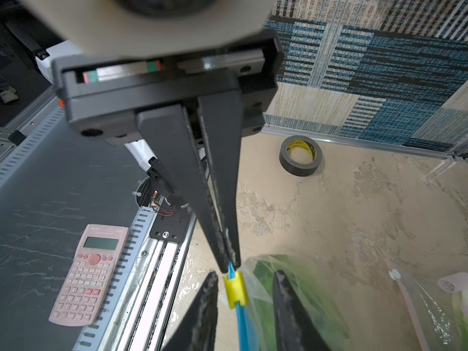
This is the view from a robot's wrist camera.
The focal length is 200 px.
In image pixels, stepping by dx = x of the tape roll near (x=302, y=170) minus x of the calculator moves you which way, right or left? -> right
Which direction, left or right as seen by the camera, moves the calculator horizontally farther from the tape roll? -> left
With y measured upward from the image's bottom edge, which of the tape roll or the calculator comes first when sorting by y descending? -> the tape roll
